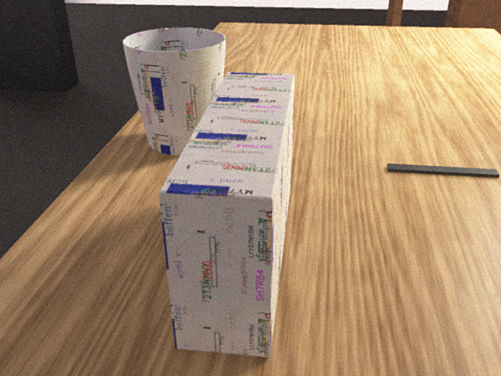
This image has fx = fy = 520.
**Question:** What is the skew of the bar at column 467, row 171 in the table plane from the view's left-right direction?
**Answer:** 8°.

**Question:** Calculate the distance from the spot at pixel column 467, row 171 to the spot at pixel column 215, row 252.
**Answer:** 30.1 centimetres.

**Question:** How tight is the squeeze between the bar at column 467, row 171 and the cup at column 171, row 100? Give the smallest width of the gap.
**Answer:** 16.8 centimetres.

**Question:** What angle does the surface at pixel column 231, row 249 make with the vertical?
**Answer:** 0°.

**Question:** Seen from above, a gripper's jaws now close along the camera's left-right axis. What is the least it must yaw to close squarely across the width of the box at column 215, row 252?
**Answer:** 7°.

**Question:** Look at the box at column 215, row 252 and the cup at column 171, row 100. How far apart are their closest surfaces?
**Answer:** 6.1 centimetres.

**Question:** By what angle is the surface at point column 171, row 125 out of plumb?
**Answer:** 9°.

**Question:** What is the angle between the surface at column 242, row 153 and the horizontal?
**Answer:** 0°.

